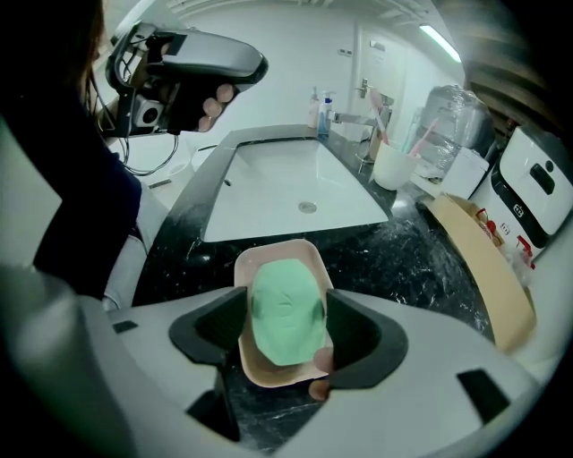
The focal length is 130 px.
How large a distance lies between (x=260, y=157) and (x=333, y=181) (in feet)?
0.906

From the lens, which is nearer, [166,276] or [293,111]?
[166,276]

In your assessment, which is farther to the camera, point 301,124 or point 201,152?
point 201,152

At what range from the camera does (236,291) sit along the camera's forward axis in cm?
8.6

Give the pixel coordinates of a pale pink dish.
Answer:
[268, 260]

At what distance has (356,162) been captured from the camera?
0.310 metres

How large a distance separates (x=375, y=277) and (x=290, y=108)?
230.9cm

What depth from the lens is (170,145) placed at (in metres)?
1.368

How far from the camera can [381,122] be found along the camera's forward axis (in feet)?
0.543

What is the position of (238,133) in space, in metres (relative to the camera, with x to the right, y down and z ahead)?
(-0.210, -0.410, 0.524)

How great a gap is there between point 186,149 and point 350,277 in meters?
2.252

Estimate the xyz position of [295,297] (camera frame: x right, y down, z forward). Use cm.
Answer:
(0.7, 5.0, 8.6)

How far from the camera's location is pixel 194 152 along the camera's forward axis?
5.141ft

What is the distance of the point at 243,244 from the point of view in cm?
16.2

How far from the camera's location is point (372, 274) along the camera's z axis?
12.9 centimetres

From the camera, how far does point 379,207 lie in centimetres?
21.7

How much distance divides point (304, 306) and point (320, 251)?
78 mm

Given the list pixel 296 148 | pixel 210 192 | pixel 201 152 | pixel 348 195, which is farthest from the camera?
pixel 201 152
